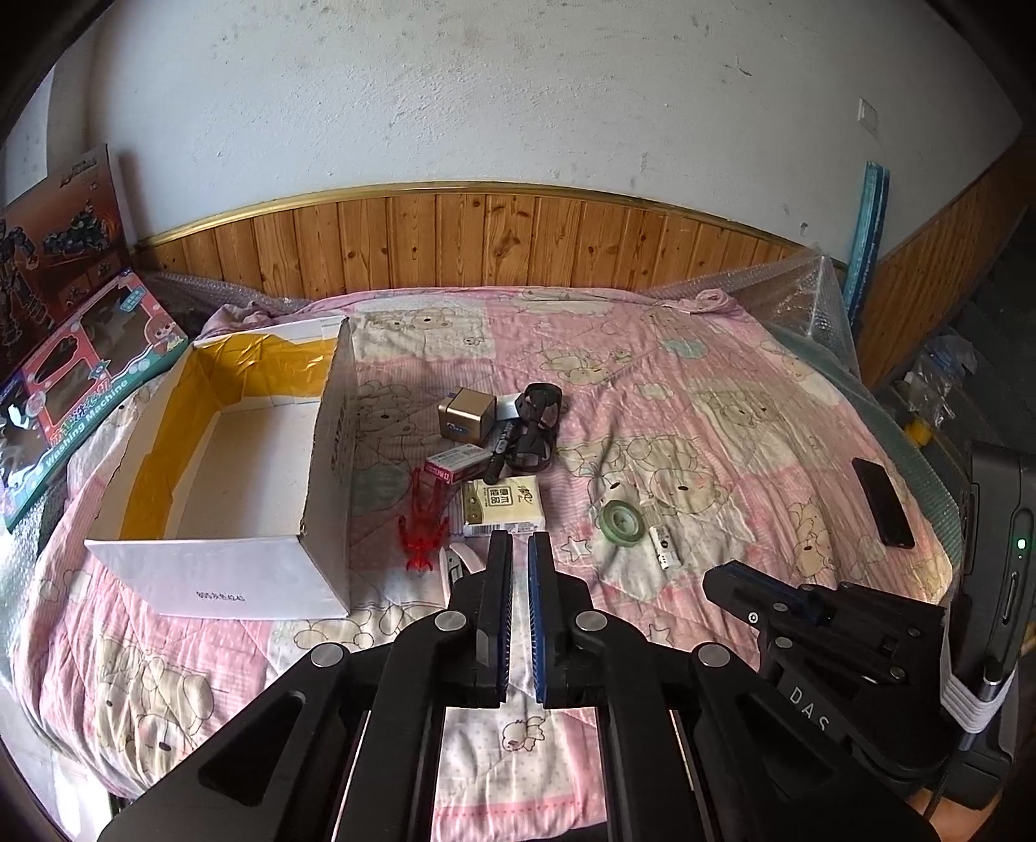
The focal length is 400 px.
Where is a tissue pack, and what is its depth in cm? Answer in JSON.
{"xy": [502, 506], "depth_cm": 36.6}
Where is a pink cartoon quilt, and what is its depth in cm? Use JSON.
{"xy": [713, 402], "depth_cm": 56.3}
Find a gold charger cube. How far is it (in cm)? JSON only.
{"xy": [465, 415], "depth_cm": 43.0}
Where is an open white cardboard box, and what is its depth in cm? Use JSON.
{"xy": [331, 454], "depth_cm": 31.2}
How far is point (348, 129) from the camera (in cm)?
49.6
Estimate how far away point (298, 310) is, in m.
0.693
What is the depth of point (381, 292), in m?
0.715
